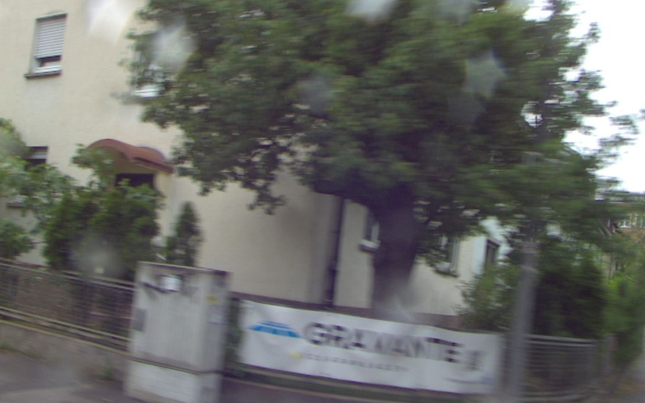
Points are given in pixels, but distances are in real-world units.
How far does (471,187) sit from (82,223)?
423 centimetres

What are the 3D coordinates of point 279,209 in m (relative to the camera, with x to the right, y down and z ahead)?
(-0.68, 0.13, 9.84)

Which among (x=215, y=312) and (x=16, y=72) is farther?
(x=16, y=72)

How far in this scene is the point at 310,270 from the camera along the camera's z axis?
9416mm

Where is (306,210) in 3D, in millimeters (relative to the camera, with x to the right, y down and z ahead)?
(-253, 140, 9609)

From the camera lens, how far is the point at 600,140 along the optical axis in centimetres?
702

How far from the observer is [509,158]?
704 cm

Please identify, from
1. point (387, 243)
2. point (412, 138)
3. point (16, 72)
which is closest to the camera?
point (412, 138)

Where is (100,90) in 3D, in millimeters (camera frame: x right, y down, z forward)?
(-4381, -2090, 12334)

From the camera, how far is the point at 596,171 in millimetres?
6938

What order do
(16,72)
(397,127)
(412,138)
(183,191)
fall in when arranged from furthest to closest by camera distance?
(16,72)
(183,191)
(412,138)
(397,127)

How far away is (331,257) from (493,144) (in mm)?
4290

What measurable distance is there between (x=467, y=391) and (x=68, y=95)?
10.3 m

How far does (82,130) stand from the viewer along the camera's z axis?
489 inches

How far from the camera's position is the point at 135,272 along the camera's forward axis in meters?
6.29

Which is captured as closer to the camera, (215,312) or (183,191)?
(215,312)

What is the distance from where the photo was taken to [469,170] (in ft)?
18.9

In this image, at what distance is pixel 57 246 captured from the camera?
22.3 feet

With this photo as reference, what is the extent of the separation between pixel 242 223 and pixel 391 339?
5112 mm

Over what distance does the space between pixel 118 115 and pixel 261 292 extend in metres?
4.75

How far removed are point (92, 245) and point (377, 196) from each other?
3078mm

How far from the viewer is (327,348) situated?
5.43 meters
